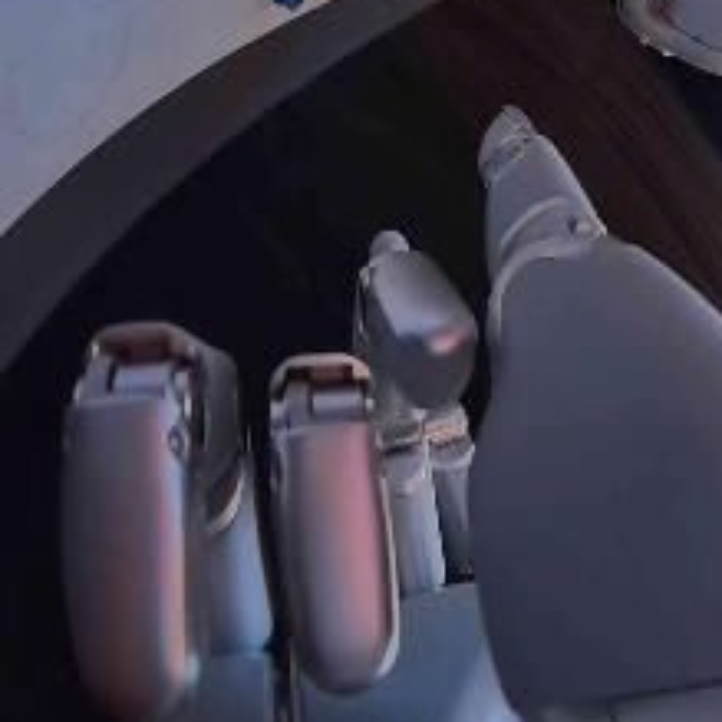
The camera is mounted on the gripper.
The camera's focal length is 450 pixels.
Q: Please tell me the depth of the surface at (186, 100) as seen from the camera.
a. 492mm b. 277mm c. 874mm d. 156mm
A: b
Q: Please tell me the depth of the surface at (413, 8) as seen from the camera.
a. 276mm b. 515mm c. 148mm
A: b
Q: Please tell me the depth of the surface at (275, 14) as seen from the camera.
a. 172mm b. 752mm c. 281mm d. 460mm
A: c
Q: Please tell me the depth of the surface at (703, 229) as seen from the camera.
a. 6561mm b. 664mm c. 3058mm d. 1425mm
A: d
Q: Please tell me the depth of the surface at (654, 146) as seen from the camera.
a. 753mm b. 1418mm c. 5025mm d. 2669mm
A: b
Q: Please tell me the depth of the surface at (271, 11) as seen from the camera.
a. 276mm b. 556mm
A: a
